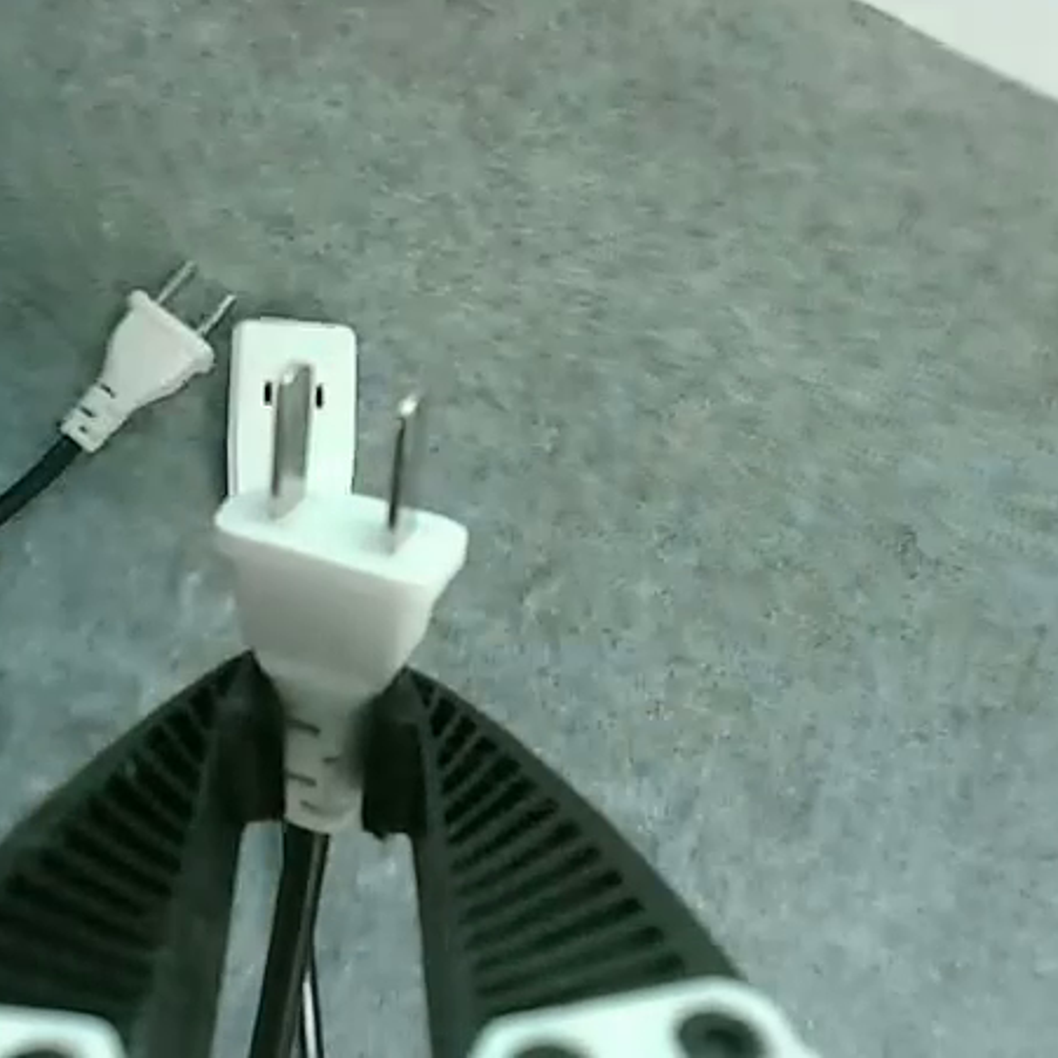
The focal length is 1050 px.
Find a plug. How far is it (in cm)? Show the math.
Pixel: (156, 353)
Edge pixels: (108, 340), (187, 382)
Size in the image = √((187 − 108)² + (382 − 340)²) = 89 px
Actual size ≈ 2.1 cm
Distance = focal length × actual size ÷ size in the image = 1050 × 2.1 ÷ 89 = 24.8 cm
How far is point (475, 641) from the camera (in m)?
0.258
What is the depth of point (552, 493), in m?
0.272
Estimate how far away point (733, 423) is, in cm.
28.5
